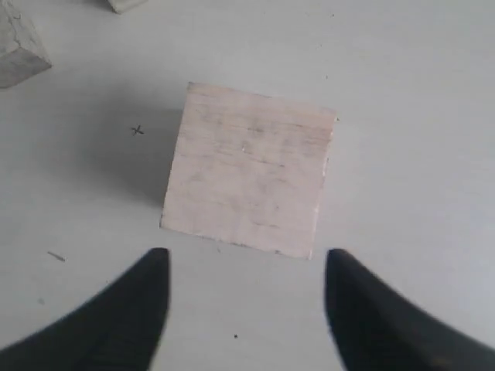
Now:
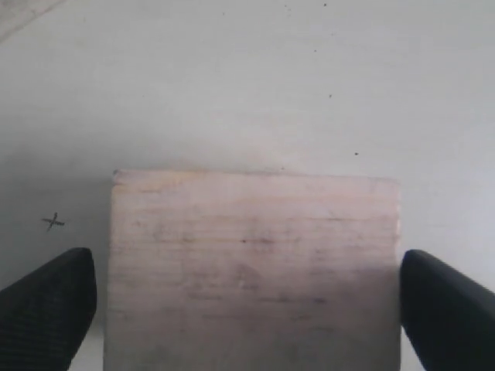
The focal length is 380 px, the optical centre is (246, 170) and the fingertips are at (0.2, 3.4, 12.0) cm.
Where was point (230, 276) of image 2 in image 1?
[238, 144]
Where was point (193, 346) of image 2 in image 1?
[214, 176]
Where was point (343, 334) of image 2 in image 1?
[291, 184]
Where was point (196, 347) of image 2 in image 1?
[215, 177]
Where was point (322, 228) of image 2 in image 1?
[290, 129]
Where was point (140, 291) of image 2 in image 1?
[192, 143]
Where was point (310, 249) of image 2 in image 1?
[282, 138]
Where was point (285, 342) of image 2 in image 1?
[260, 183]
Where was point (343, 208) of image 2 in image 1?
[303, 120]
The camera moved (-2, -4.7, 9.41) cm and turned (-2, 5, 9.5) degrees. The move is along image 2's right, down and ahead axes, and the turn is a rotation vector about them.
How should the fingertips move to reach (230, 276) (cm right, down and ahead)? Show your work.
In image 1: (238, 144)
Lens distortion: small
Corrected for the turn = (238, 144) rotated by (2, -5, -9.5) degrees = (199, 135)
Disparity in y = 135 - 276 = -141 px
Pixels from centre = 135 - 170 = -35 px
Depth = (focal length * move down - pixels from centre * move ahead) / disparity = (380 * (-4.7) - (-35) * 9.41) / (-141) = (-1786 - (-329.35)) / (-141) = -1456.65 / (-141) = 10.3 cm
Right of the camera = (x - centre x) * depth / focal length = (230 - 246) * 10.3 / 380 = -0.4 cm
Down from the camera = (y - centre y) * depth / focal length = (276 - 170) * 10.3 / 380 = 2.9 cm
From the fingertips = (right, down, depth) - fingertips = (-0.4, 2.9, 10.3) - (0.2, 3.4, 12.0) = (-0.6, -0.5, -1.7) cm
If I closed now, would that point be between the fingertips? maybe
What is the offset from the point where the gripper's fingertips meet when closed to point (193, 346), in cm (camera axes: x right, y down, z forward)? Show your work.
In image 1: (214, 176)
Lens distortion: small
Corrected for the turn = (214, 176) rotated by (2, -5, -9.5) degrees = (181, 171)
Disparity in y = 171 - 346 = -175 px
Pixels from centre = 171 - 170 = 1 px
Depth = (focal length * move down - pixels from centre * move ahead) / disparity = (380 * (-4.7) - 1 * 9.41) / (-175) = (-1786 - 9.41) / (-175) = -1795.41 / (-175) = 10.3 cm
Right of the camera = (x - centre x) * depth / focal length = (193 - 246) * 10.3 / 380 = -1.4 cm
Down from the camera = (y - centre y) * depth / focal length = (346 - 170) * 10.3 / 380 = 4.8 cm
From the fingertips = (right, down, depth) - fingertips = (-1.4, 4.8, 10.3) - (0.2, 3.4, 12.0) = (-1.6, 1.4, -1.7) cm
If I closed now, would that point be between the fingertips? yes
